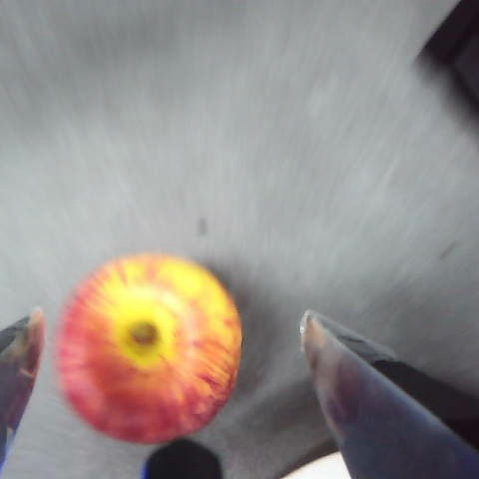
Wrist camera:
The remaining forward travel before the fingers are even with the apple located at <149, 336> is 1.7 centimeters.
